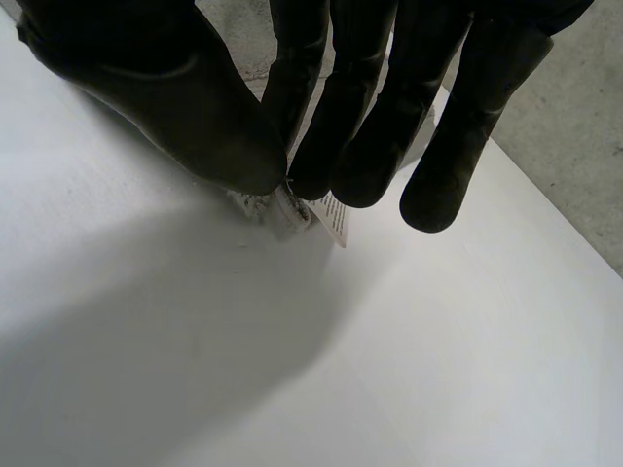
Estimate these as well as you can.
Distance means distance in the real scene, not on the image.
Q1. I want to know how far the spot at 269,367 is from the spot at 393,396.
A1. About 66mm

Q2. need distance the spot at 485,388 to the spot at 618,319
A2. About 321mm

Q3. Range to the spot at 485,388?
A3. About 223mm

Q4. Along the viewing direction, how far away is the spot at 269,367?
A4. About 160mm

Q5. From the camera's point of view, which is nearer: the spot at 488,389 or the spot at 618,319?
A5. The spot at 488,389

